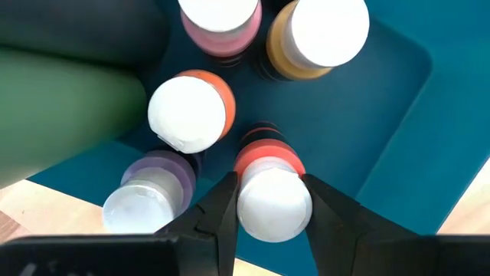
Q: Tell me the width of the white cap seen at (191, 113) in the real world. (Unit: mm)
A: 26mm
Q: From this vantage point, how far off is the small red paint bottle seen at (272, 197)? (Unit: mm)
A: 88mm.
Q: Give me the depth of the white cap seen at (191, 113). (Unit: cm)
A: About 8.4cm from the camera.
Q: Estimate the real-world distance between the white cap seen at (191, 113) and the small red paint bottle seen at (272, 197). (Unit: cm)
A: Roughly 4.1cm in a straight line.
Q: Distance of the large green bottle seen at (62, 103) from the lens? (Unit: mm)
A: Somewhere near 80mm.
